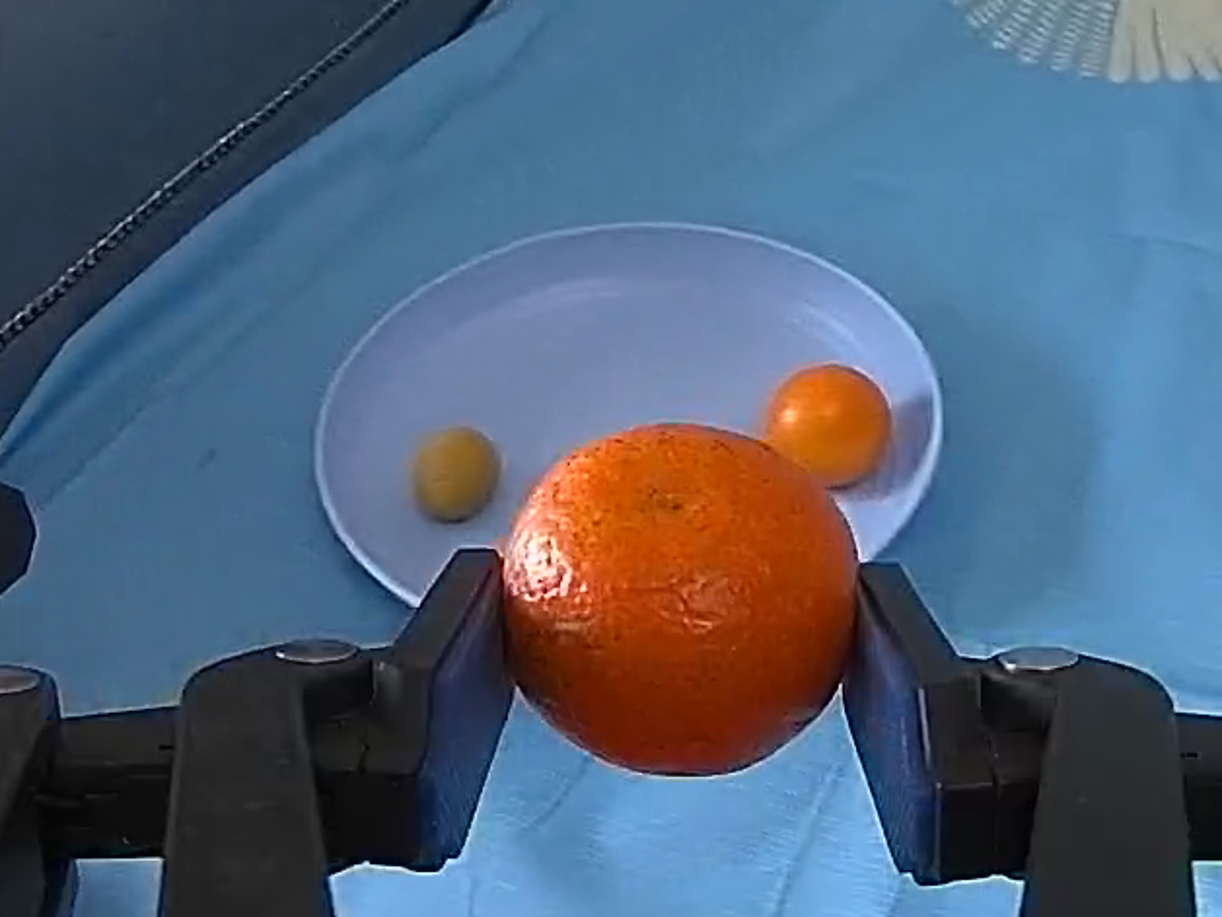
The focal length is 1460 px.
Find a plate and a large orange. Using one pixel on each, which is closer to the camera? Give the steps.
Plate: at (388, 427), depth ≈ 47.7 cm
Large orange: at (680, 602), depth ≈ 11.9 cm
Compare the depths: 11.9 < 47.7
Closer to the camera: large orange
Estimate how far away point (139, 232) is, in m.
0.558
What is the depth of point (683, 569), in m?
0.120
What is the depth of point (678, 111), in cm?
64.1
